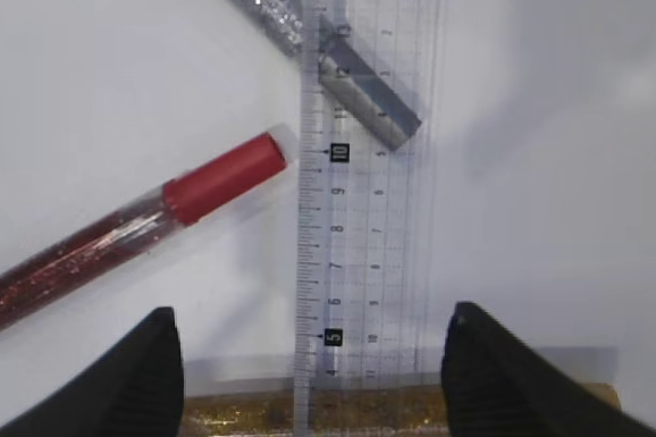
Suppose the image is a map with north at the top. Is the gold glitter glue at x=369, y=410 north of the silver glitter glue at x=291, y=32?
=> no
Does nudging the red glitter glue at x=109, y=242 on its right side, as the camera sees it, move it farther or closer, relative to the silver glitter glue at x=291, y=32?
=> farther
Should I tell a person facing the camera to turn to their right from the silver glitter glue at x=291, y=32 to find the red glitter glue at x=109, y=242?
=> yes
